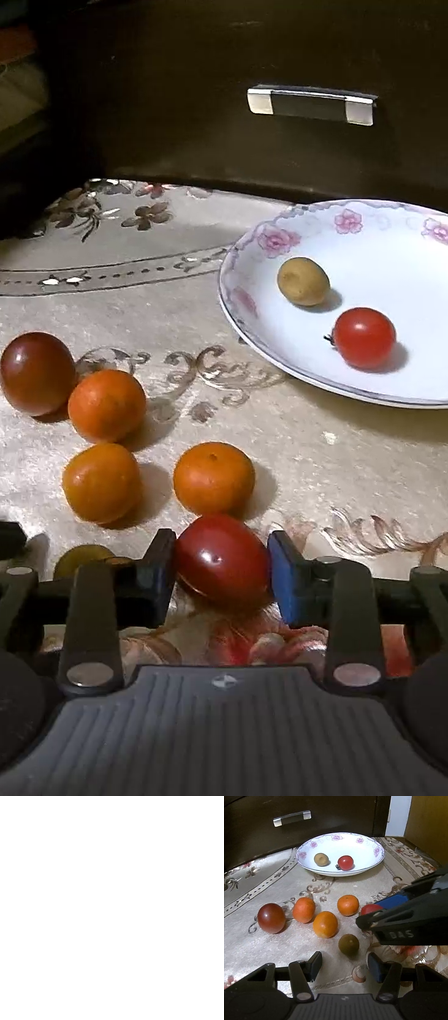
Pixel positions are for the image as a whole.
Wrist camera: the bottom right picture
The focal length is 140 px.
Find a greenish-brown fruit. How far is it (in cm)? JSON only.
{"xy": [348, 945], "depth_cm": 15.1}
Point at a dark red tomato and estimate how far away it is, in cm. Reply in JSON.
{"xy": [271, 918], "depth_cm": 15.9}
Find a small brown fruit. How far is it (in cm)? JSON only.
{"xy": [321, 859], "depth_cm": 24.7}
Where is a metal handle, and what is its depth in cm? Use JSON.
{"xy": [292, 818], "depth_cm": 23.5}
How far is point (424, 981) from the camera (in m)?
0.065
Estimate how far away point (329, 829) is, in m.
0.304
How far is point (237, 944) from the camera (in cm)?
16.5
